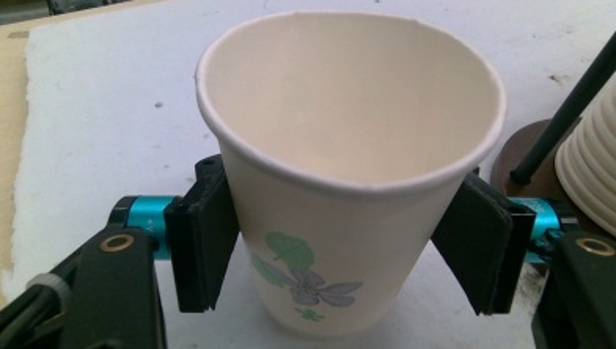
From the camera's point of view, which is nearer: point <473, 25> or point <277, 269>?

Point <277, 269>.

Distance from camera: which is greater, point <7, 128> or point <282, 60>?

Point <7, 128>.

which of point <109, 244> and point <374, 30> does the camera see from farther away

Point <374, 30>.

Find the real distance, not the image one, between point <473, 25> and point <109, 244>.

30.1 centimeters.

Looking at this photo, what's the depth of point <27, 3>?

174.9 centimeters.

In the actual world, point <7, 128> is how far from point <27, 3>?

218.5 centimeters.

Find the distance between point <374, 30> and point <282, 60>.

2.7 centimeters.

